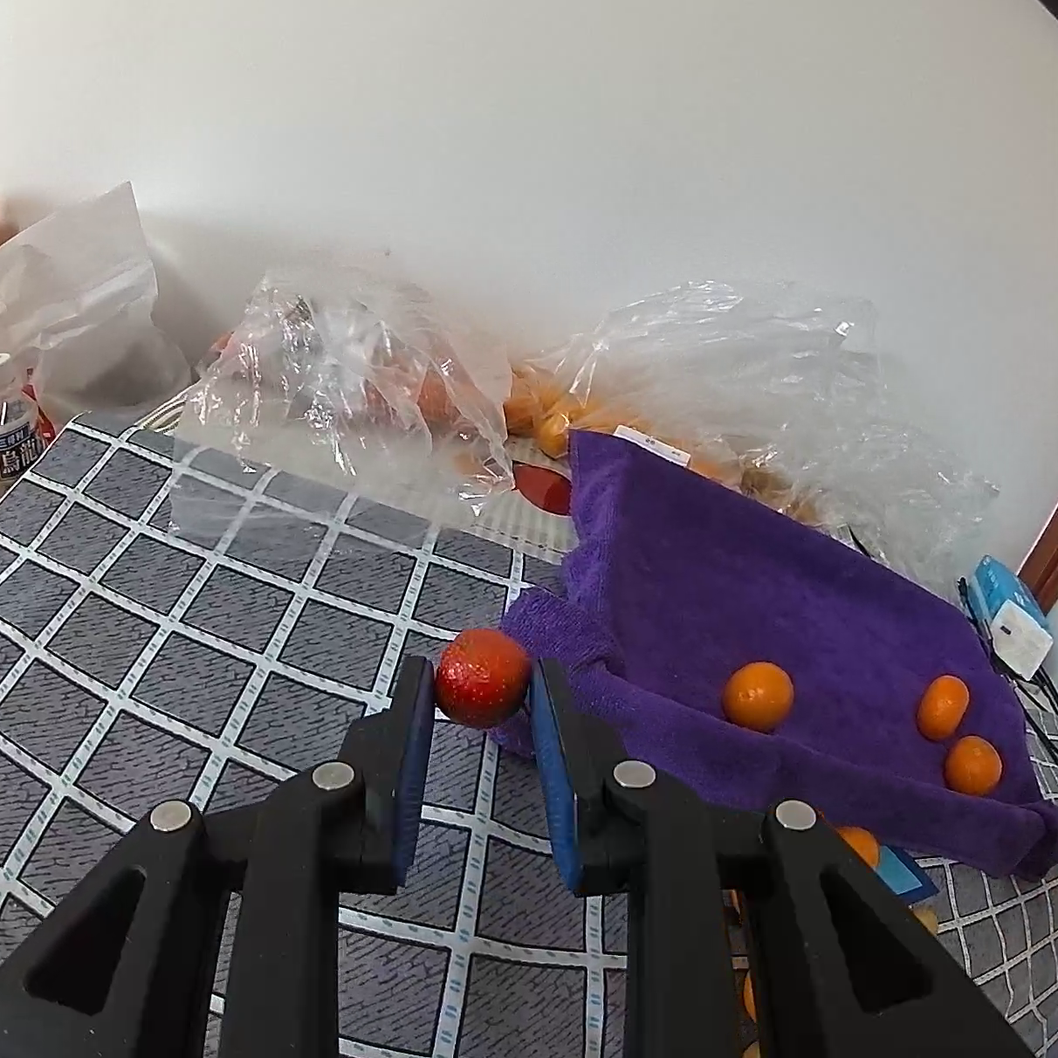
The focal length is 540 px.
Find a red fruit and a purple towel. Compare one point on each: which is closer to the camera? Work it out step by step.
Red fruit: pixel (481, 676), depth ≈ 10.8 cm
Purple towel: pixel (690, 582), depth ≈ 28.6 cm
Compare the depths: 10.8 < 28.6
Closer: red fruit
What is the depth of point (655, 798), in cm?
6.8
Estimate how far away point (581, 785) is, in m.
0.073
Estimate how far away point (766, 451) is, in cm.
39.5
